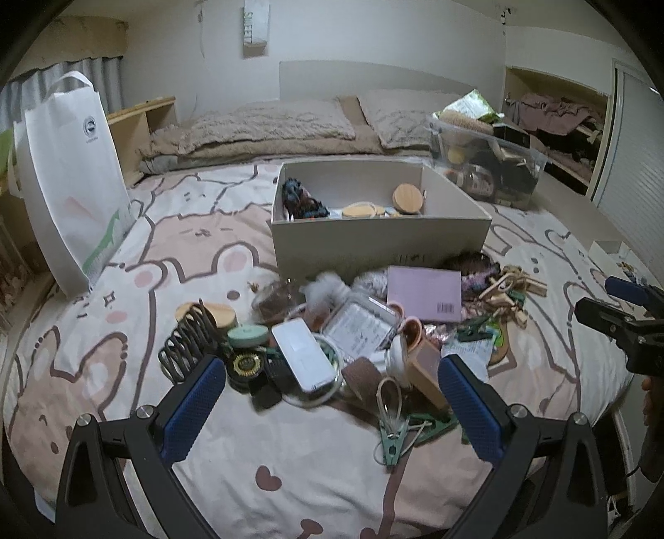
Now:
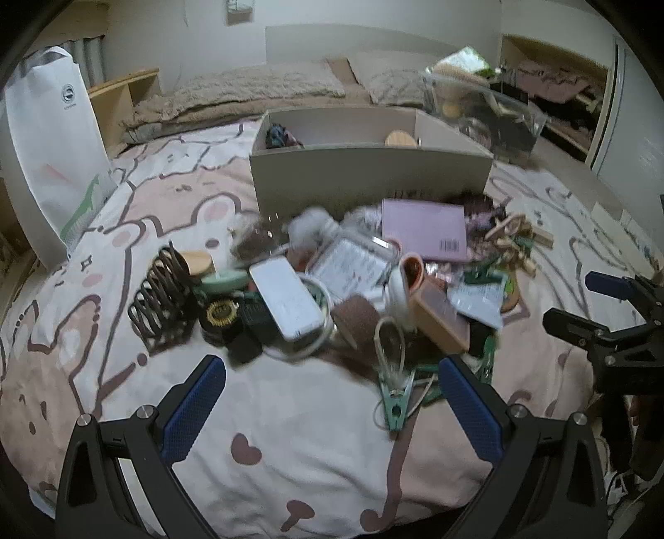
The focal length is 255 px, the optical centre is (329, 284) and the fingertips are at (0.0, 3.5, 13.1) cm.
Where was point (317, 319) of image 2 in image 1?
[329, 375]
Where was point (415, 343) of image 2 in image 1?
[410, 396]
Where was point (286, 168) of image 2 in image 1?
[304, 236]
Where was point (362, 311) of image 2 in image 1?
[367, 372]
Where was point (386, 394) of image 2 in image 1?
[385, 437]
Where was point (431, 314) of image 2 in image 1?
[424, 375]
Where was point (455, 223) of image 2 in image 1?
[452, 287]
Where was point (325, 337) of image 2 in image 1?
[336, 389]
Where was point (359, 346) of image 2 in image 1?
[364, 398]
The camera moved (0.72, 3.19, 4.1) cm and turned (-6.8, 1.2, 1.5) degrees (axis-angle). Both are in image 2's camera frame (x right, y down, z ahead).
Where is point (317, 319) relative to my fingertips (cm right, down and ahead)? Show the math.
Match in image 1: (329, 375)
Lens distortion: too large to triangulate
Depth ≈ 20.6 cm
Right of the camera = (x - centre x) * depth / focal length = (317 - 329) * 20.6 / 255 = -1.0 cm
Down from the camera = (y - centre y) * depth / focal length = (319 - 284) * 20.6 / 255 = 2.8 cm
Offset = (right, down, depth) - fingertips = (-1.0, 2.8, 20.6) - (0.0, 3.5, 13.1) = (-1.0, -0.7, 7.5) cm
Between the fingers? no
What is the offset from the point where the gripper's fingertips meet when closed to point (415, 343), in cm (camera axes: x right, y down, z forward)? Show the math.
Match in image 1: (410, 396)
Lens distortion: too large to triangulate
Depth ≈ 19.5 cm
Right of the camera ≈ 7.0 cm
Down from the camera ≈ 4.9 cm
Offset = (right, down, depth) - fingertips = (7.0, 4.9, 19.5) - (0.0, 3.5, 13.1) = (7.0, 1.4, 6.4) cm
Between the fingers? no
